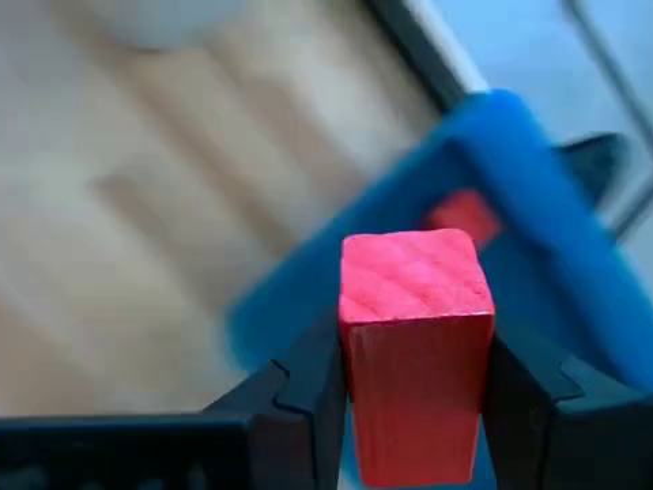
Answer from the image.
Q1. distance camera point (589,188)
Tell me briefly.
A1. About 11.0 inches.

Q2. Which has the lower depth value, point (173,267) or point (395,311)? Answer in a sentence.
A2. Point (395,311) is closer to the camera.

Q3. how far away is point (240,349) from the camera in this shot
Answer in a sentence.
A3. That's 9.4 inches.

